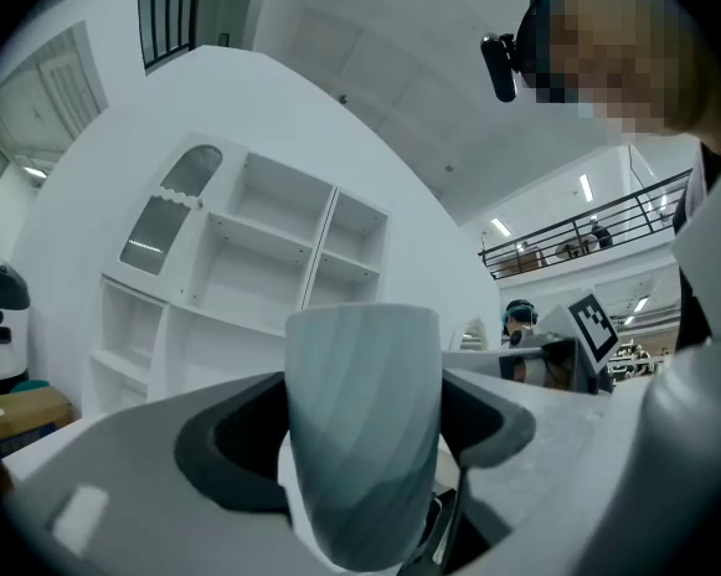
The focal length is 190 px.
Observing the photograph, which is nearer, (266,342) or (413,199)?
(266,342)

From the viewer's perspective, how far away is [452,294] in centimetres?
135.9

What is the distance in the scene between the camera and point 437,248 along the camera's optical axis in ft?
4.491

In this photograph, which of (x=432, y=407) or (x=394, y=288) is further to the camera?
(x=394, y=288)

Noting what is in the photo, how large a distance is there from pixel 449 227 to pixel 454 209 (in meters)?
3.338

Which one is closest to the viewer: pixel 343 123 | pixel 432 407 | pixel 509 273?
pixel 432 407

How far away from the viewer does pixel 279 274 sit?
794mm

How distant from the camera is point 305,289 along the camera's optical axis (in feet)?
1.975

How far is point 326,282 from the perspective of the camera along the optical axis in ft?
2.919

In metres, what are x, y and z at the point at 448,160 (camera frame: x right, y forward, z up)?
(2.007, 3.483, 2.864)

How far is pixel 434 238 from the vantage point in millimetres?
1378

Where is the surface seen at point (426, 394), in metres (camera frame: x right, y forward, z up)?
(0.030, 0.078, -0.049)

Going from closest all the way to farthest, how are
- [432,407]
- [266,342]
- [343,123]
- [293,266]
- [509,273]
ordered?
[432,407] < [266,342] < [293,266] < [343,123] < [509,273]

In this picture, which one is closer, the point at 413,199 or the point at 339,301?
the point at 339,301

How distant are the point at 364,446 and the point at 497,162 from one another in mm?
5081

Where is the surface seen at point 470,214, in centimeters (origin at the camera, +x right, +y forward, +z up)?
(260.3, 383.7, 171.6)

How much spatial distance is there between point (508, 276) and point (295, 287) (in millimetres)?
3921

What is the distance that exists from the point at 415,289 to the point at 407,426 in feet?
3.756

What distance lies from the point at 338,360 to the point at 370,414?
0.027m

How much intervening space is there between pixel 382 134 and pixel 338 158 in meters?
3.255

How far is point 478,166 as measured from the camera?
11.111 ft

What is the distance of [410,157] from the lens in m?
3.594

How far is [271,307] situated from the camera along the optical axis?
0.758 m
